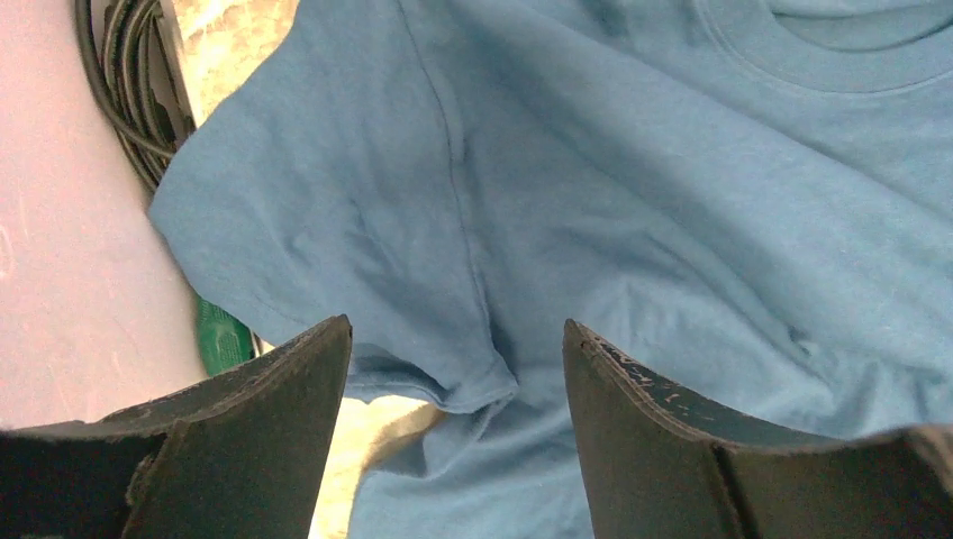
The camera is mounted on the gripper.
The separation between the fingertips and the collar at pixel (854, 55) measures 232 mm.
